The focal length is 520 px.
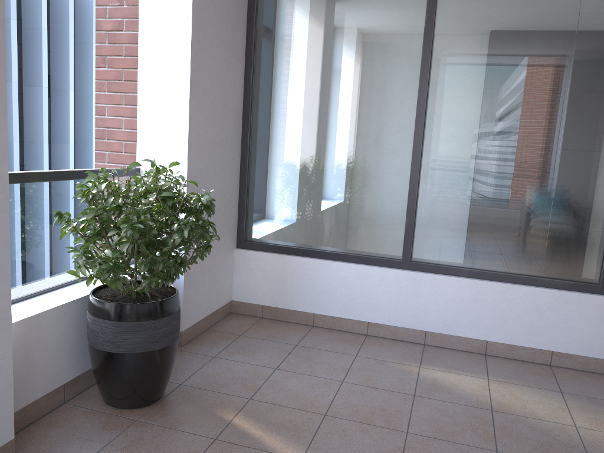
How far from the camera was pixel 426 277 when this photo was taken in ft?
11.6

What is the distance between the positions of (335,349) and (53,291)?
1736 millimetres

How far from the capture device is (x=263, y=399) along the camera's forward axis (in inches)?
106

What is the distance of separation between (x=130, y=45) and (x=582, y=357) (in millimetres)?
3411

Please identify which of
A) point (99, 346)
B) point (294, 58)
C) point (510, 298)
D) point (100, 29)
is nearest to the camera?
point (99, 346)

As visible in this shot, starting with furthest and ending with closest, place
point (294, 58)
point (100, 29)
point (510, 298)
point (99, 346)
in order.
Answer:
point (294, 58) → point (510, 298) → point (100, 29) → point (99, 346)

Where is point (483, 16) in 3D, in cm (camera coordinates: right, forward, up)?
(114, 329, 132)

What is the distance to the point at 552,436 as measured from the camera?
2518 millimetres

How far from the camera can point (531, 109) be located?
3282 mm

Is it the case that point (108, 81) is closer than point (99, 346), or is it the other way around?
point (99, 346)

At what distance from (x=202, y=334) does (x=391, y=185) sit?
64.4 inches

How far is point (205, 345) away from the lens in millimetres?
3339

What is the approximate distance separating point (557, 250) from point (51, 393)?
119 inches

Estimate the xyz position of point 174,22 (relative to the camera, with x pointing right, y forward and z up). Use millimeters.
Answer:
(-739, 3028, 1183)

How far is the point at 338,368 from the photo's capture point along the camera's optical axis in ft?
10.3

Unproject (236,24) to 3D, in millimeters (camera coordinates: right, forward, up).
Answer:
(-447, 3556, 1373)

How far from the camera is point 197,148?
10.6 feet

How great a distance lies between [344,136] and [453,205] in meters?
0.88

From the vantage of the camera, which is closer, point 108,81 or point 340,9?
point 108,81

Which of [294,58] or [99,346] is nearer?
[99,346]

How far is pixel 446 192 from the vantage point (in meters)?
3.50

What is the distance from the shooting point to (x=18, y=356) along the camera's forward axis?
2223mm

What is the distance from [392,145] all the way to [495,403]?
173 centimetres
